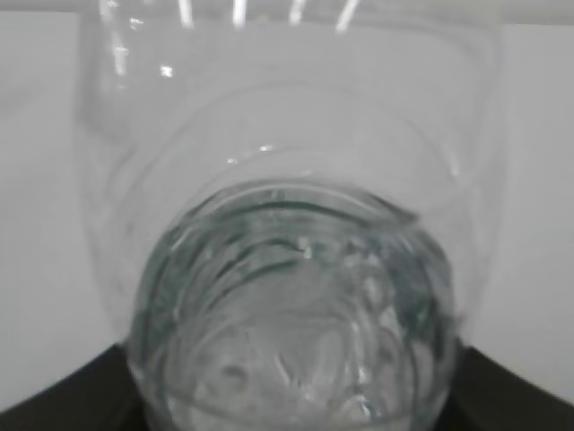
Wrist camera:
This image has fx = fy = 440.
- the point at (542, 188) z-depth (cm): 21.0
- Euclidean distance the point at (312, 101) to the point at (13, 292) (cm): 21.1
- additional distance the point at (312, 101) beyond the point at (1, 279) (cm): 9.1
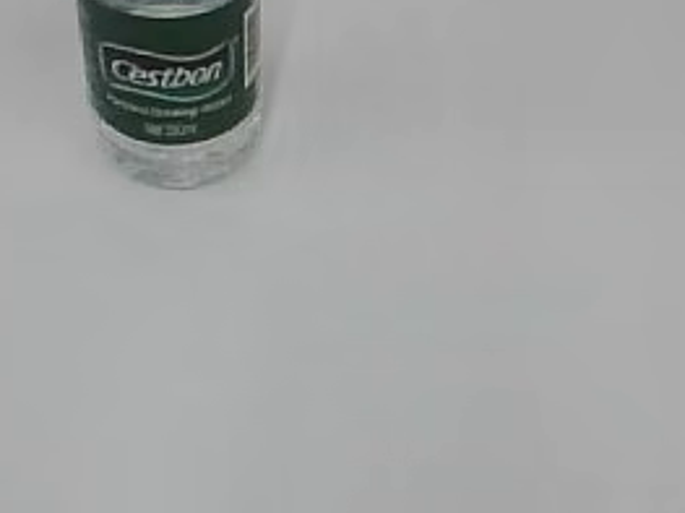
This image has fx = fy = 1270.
- the point at (527, 378) z-depth (cm): 38.0
- Euclidean distance the point at (240, 386) to the point at (233, 235) (cm): 5.9
- additional distance the point at (475, 71) beyond the point at (240, 386) (cm): 9.0
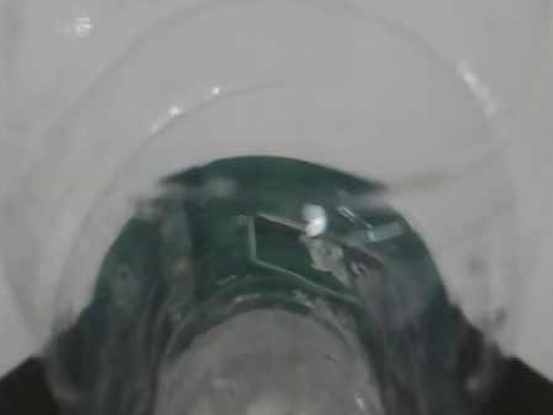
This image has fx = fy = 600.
- the point at (551, 314) z-depth (cm): 16.7
- Euclidean distance the point at (519, 341) to the point at (9, 291) (cm): 15.0
- additional distance the point at (9, 291) beyond the point at (519, 341) (cm): 2.9
